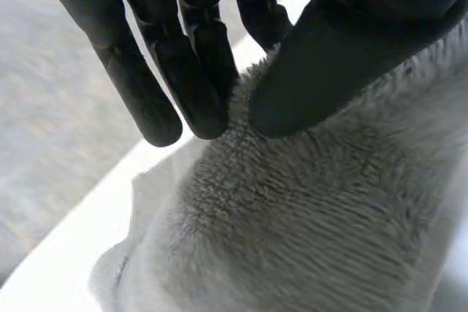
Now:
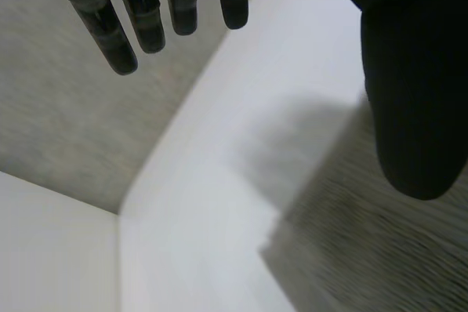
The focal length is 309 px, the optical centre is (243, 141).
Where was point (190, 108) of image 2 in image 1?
[104, 189]
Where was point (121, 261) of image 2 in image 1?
out of view
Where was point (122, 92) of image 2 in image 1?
[41, 162]
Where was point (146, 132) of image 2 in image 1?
[57, 204]
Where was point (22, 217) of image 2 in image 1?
out of view
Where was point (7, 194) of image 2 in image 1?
out of view
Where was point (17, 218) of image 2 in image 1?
out of view
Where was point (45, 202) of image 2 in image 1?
out of view
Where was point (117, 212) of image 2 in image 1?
out of view
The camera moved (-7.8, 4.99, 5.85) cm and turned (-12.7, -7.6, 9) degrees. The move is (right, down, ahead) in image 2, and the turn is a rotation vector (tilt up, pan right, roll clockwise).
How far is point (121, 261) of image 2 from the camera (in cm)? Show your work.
Match in image 1: out of view, so can't triangulate
Estimated depth ~ 44.8 cm
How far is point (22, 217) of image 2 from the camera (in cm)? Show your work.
Match in image 1: out of view, so can't triangulate
Estimated depth ~ 42.7 cm
